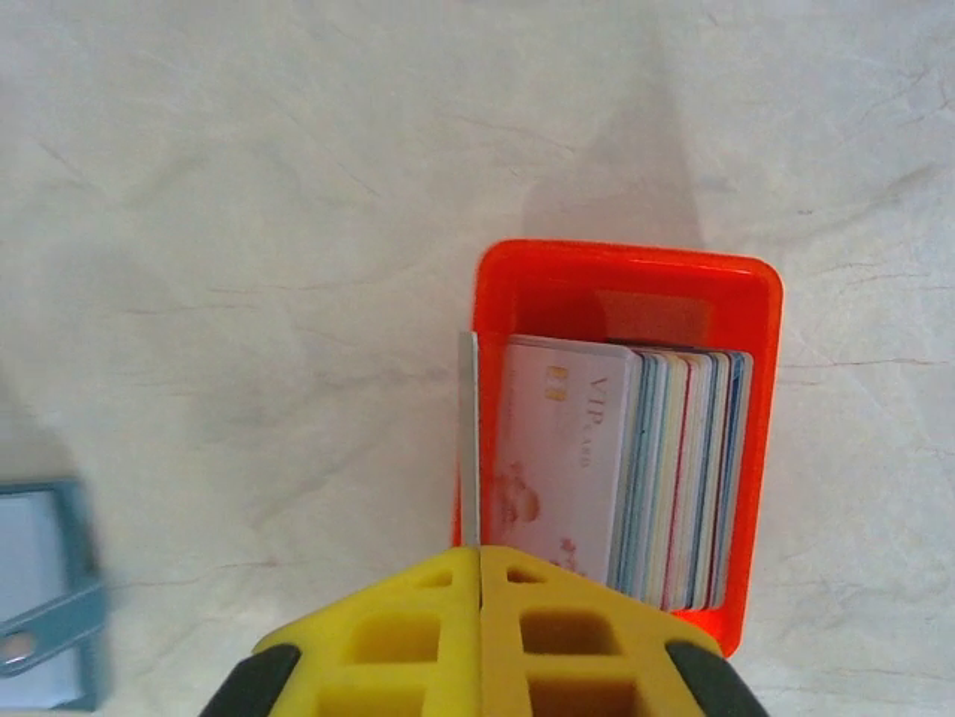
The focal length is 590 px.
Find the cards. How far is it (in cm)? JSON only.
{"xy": [670, 462], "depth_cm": 18.8}
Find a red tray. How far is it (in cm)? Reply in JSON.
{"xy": [627, 266], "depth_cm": 18.6}
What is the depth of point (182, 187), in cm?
24.4
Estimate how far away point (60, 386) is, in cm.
25.6
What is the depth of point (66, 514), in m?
0.25
